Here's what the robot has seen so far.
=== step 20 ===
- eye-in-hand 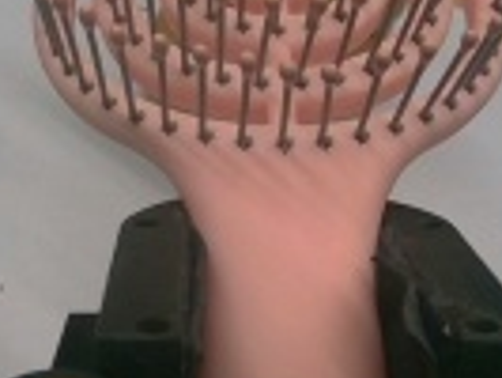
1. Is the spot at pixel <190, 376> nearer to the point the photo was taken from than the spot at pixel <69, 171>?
yes
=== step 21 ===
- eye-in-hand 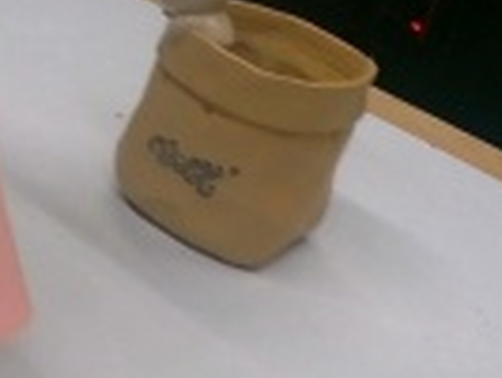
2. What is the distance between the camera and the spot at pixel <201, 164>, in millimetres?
Relative to the camera, the spot at pixel <201, 164> sits at a depth of 289 mm.
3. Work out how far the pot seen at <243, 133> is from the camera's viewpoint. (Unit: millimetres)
In camera coordinates, the pot seen at <243, 133> has a depth of 280 mm.
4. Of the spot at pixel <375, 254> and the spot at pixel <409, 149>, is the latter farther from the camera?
yes
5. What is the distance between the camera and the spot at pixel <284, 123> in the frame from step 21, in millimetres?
Along the camera's viewing axis, the spot at pixel <284, 123> in the frame from step 21 is 278 mm out.
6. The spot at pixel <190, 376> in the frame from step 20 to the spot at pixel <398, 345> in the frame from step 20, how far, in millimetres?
The estimated distance from the spot at pixel <398, 345> in the frame from step 20 to the spot at pixel <190, 376> in the frame from step 20 is 22 mm.
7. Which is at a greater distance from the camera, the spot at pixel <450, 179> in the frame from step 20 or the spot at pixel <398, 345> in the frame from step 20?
In terms of distance to the camera, between the spot at pixel <450, 179> in the frame from step 20 and the spot at pixel <398, 345> in the frame from step 20 the larger belongs to the spot at pixel <450, 179> in the frame from step 20.
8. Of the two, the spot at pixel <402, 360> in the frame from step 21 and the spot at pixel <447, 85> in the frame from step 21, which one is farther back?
When the spot at pixel <402, 360> in the frame from step 21 and the spot at pixel <447, 85> in the frame from step 21 are compared by camera distance, the farther is the spot at pixel <447, 85> in the frame from step 21.
